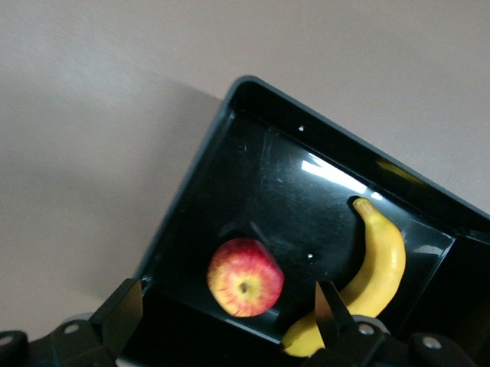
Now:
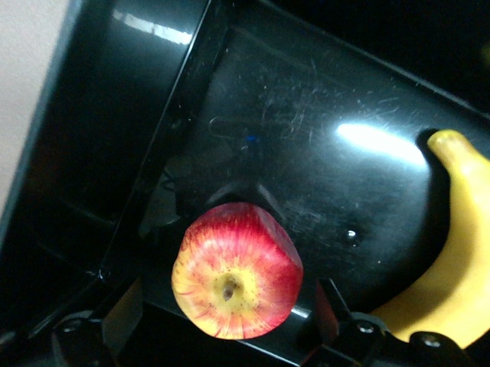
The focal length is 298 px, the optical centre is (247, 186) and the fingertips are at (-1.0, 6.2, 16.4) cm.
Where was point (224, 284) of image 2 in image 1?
[242, 284]
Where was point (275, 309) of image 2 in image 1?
[268, 298]
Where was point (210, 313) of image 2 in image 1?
[234, 301]
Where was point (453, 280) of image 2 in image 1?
[365, 283]
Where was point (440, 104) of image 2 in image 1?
[360, 182]
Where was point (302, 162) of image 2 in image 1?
[282, 213]
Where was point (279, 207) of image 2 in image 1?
[266, 239]
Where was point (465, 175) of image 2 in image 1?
[371, 224]
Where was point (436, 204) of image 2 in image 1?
[358, 239]
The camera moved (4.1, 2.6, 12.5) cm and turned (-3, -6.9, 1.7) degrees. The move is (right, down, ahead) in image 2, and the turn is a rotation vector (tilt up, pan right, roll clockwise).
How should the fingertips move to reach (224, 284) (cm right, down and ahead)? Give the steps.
In image 1: (242, 284)
Lens distortion: small
Without the rotation = (242, 284) rotated by (3, 6.9, -1.7) degrees = (280, 267)
Disparity in x = 280 − 224 = 56 px
Pixels from centre = 280 − 247 = 33 px
Depth = (focal length × move right − pixels from centre × move ahead) ÷ disparity = (298 × 4.1 − 33 × 12.5) ÷ 56 = (1221.8 − 412.5) ÷ 56 = 809.3 ÷ 56 = 14.5 cm
Right of the camera = (x − centre x) × depth ÷ focal length = (224 − 247) × 14.5 ÷ 298 = -1.1 cm
Down from the camera = (y − centre y) × depth ÷ focal length = (284 − 186) × 14.5 ÷ 298 = 4.8 cm
Offset = (right, down, depth) − fingertips = (-1.1, 4.8, 14.5) − (-1.0, 6.2, 16.4) = (-0.1, -1.4, -1.9) cm
Would closing now pinch that exact spot? maybe
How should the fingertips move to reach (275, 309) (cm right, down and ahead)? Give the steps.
In image 1: (268, 298)
Lens distortion: small
Without the rotation = (268, 298) rotated by (3, 6.9, -1.7) degrees = (307, 281)
Disparity in x = 307 − 275 = 32 px
Pixels from centre = 307 − 247 = 60 px
Depth = (focal length × move right − pixels from centre × move ahead) ÷ disparity = (298 × 4.1 − 60 × 12.5) ÷ 32 = (1221.8 − 750) ÷ 32 = 471.8 ÷ 32 = 14.7 cm
Right of the camera = (x − centre x) × depth ÷ focal length = (275 − 247) × 14.7 ÷ 298 = 1.4 cm
Down from the camera = (y − centre y) × depth ÷ focal length = (309 − 186) × 14.7 ÷ 298 = 6.1 cm
Offset = (right, down, depth) − fingertips = (1.4, 6.1, 14.7) − (-1.0, 6.2, 16.4) = (2.4, -0.1, -1.7) cm
Would closing now pinch that exact spot? maybe
